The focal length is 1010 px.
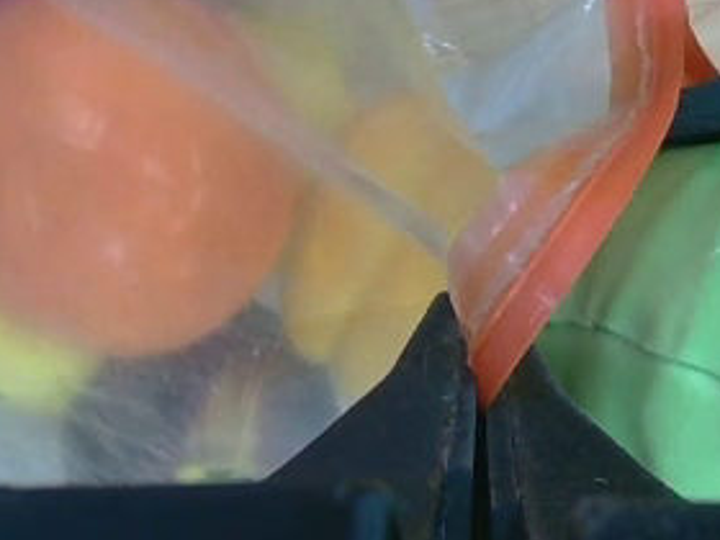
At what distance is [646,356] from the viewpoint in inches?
5.22

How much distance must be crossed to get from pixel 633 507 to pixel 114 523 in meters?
0.018

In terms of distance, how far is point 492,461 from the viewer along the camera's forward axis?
0.300 ft

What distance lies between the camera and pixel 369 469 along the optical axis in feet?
0.284

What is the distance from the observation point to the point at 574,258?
4.79 inches

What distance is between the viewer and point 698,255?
0.132 m

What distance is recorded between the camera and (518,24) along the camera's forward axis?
0.396 meters

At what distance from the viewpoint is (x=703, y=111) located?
0.467 ft

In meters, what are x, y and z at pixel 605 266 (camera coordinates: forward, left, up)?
(0.139, -0.035, 0.001)

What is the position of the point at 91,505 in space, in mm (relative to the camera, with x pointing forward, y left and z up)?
(36, 9, -8)

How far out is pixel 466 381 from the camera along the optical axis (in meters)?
0.110

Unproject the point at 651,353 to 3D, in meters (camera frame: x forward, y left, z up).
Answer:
(0.132, -0.039, -0.011)

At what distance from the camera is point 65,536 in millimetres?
35
